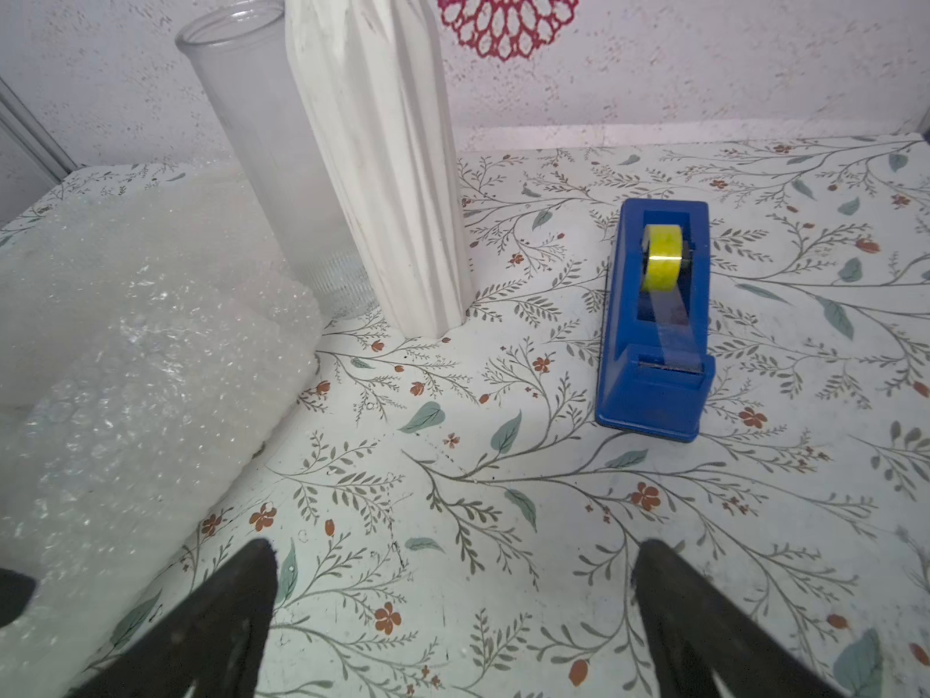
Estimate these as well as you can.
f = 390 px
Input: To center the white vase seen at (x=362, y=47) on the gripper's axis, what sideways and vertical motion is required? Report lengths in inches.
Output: left: 1.7, up: 4.7
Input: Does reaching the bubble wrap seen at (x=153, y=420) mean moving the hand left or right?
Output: left
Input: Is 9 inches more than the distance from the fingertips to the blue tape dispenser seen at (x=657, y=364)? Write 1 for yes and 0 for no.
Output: 1
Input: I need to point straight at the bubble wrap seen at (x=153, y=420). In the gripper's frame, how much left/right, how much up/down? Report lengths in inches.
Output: left: 6.5, down: 1.6
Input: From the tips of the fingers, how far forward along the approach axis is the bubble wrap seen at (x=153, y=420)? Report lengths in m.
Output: 0.106
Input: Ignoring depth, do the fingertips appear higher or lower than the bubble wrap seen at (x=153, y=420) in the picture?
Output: lower
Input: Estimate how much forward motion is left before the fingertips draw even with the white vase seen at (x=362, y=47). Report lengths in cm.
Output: 14.9
